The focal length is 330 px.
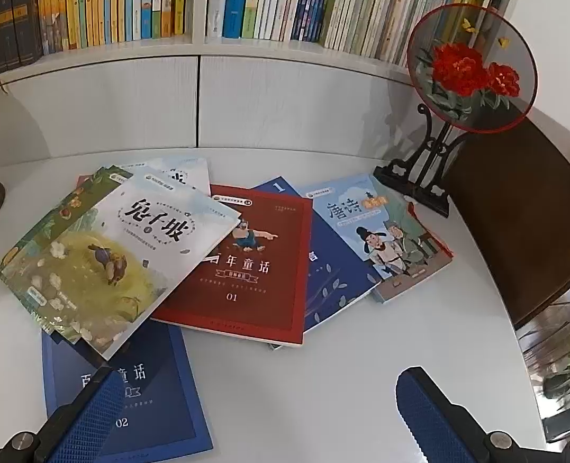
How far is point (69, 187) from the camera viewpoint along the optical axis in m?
0.433

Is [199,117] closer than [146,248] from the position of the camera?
No

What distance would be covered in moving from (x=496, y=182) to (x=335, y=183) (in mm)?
307

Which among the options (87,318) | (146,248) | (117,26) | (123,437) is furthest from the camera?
(117,26)

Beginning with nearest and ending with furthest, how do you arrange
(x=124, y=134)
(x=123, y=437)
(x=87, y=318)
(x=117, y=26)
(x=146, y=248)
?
(x=123, y=437)
(x=87, y=318)
(x=146, y=248)
(x=117, y=26)
(x=124, y=134)

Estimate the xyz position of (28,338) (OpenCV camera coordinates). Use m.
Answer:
(-0.287, 0.110, 0.268)

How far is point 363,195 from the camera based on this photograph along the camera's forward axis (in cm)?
51.9

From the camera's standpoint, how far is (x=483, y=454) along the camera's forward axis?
53 millimetres

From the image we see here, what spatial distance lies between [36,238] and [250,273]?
282 mm

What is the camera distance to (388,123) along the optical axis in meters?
0.560

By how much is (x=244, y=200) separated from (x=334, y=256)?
14.6 centimetres

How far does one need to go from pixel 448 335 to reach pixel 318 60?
1.431 ft

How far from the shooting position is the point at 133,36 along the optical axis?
0.407m

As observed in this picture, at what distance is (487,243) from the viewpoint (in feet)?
1.708

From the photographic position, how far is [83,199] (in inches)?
14.83

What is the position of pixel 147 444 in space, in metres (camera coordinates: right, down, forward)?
(-0.124, 0.192, 0.231)

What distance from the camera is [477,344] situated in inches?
14.83

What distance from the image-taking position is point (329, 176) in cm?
54.7

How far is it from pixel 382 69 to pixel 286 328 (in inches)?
16.99

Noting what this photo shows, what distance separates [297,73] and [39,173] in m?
0.462

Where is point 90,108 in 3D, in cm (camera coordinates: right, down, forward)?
(-30.6, -21.3, 43.6)

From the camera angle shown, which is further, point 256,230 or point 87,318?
point 256,230

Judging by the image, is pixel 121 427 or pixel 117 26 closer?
pixel 121 427
